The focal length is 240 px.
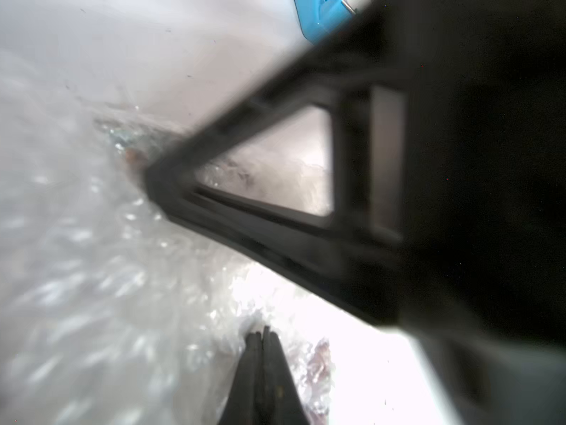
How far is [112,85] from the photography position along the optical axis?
0.331ft

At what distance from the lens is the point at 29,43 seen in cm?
8.3

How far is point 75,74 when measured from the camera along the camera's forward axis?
0.091 m

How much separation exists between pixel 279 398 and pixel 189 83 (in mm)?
145

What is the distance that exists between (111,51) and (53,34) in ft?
0.068

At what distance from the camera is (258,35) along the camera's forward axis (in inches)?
7.50

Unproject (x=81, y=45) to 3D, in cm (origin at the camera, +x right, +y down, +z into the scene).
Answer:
(-9.0, -6.9, 9.6)

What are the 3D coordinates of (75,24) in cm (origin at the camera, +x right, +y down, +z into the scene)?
(-9.3, -7.9, 9.6)

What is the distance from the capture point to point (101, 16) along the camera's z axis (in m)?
0.105

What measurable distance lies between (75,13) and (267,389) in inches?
6.39

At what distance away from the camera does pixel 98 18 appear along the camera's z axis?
0.104 meters

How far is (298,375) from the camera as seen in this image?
0.378ft

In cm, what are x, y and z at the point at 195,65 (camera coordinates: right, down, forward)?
(-5.3, -8.3, 13.8)

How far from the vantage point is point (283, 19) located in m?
0.226

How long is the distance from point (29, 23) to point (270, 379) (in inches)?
6.03

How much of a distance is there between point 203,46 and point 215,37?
0.052ft

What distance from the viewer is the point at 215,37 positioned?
15.6 centimetres
